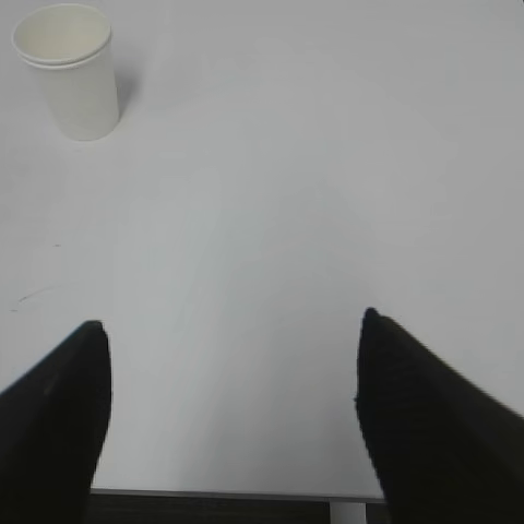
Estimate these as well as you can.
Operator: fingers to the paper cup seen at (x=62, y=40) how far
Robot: About 393 mm
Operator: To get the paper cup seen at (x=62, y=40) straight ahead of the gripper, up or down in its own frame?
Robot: Up
